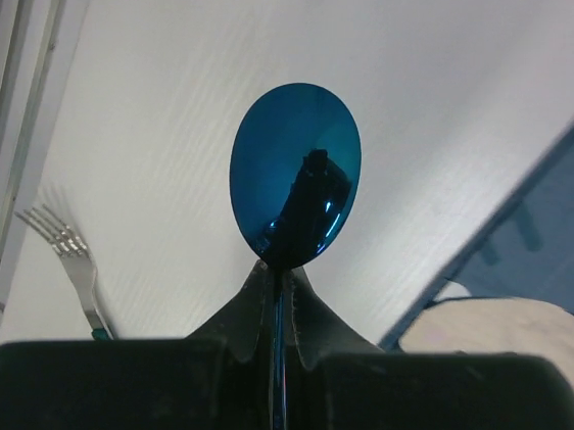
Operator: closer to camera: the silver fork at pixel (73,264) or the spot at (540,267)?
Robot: The spot at (540,267).
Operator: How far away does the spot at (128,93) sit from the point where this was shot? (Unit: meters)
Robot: Around 0.218m.
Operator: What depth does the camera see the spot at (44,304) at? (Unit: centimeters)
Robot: Around 28.9cm.
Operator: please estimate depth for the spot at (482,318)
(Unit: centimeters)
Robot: Around 24.7cm.
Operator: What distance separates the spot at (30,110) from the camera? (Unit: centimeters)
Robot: Around 23.3cm.
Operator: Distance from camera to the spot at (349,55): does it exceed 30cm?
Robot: No.
